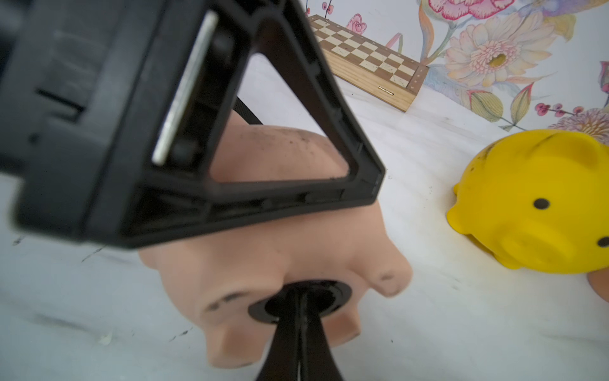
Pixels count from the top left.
### Move the jaws to point at the brown-and-cream checkered wooden chessboard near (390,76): how far each way (centimeters)? Format: JSON Use signs: + is right and down.
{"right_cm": 13.9, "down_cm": -7.9}

### Let me know the depth of the brown-and-cream checkered wooden chessboard. (in centimeters) Format: JSON
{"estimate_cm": 32.6}

